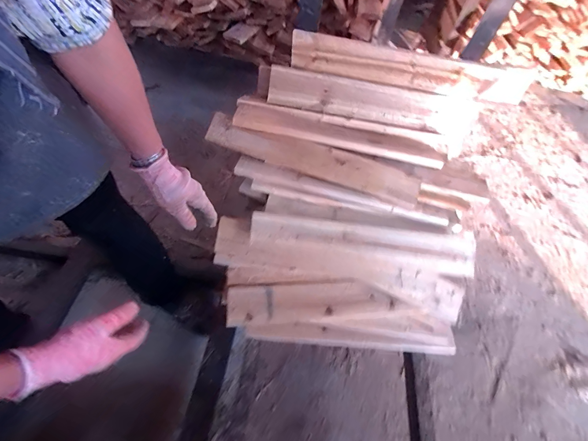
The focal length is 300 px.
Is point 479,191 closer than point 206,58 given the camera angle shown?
Yes

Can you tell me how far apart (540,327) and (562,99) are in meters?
1.55

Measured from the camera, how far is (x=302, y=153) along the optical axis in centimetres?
68.5

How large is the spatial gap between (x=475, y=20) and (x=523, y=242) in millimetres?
954

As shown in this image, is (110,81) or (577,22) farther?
(577,22)

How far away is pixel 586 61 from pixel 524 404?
152.5 cm

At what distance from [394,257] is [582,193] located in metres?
1.33

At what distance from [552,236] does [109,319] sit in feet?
5.01

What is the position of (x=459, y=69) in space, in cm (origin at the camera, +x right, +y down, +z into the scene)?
(37.9, -34.6, 68.2)

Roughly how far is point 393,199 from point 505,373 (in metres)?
0.69

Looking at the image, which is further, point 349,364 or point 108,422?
point 349,364

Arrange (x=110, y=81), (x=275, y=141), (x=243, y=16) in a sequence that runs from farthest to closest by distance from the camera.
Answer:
(x=243, y=16) > (x=275, y=141) > (x=110, y=81)

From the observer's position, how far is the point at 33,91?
0.20 meters

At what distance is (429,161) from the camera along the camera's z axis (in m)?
0.71

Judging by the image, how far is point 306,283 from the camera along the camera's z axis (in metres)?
0.70

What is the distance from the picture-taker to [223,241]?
0.69m

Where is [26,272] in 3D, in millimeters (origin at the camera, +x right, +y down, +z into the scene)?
(-814, 159, 906)

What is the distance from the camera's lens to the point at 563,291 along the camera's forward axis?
108.1 cm

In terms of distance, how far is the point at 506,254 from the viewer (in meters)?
1.14

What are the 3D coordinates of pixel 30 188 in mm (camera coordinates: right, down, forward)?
(-383, -47, 432)

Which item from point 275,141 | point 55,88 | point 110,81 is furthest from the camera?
point 275,141

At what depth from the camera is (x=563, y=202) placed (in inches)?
51.69

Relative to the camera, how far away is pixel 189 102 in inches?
52.29
